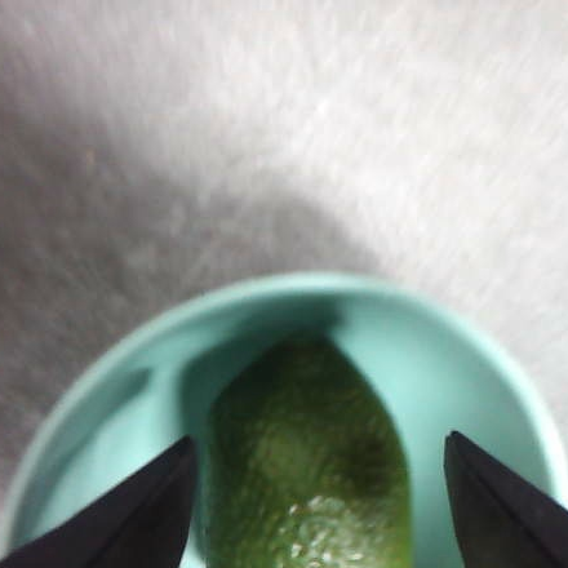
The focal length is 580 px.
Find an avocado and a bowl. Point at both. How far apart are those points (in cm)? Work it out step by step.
Avocado: at (305, 496), depth ≈ 12.0 cm
Bowl: at (469, 389), depth ≈ 16.5 cm
Gap in the image plane ≈ 4.7 cm
Depth gap = 16.5 − 12.0 = 4.5 cm
Straight-line distance = √(gap in the image plane² + depth gap²) = √(4.7² + 4.5²) = 6.5 cm
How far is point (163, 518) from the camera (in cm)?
10.0
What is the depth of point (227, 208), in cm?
17.0
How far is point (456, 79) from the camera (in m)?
0.183
